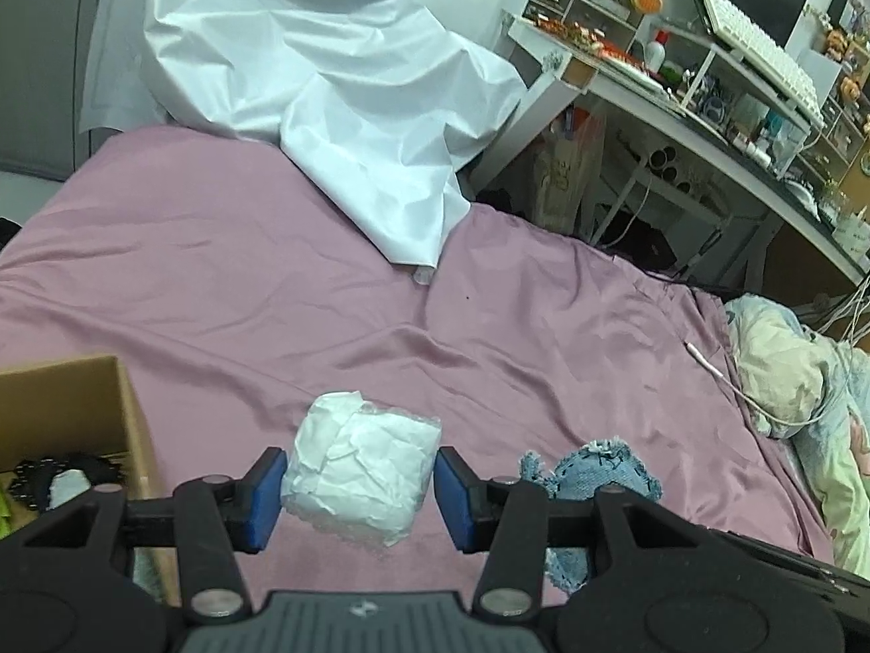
<question>Looking at the white cloth at (361, 461), how wide is it?
[a] 0.039m
[b] 0.015m
[c] 0.024m</question>
<answer>[a]</answer>
<question>From this vantage point, how far off is the white sheet at (266, 36)?
[a] 0.279m
[b] 0.059m
[c] 0.129m
[d] 0.604m</question>
<answer>[d]</answer>
<question>What's the distance between the cardboard box at (0, 419) and the white cloth at (361, 461)?
[a] 0.423m
[b] 0.202m
[c] 0.884m
[d] 1.850m</question>
<answer>[b]</answer>
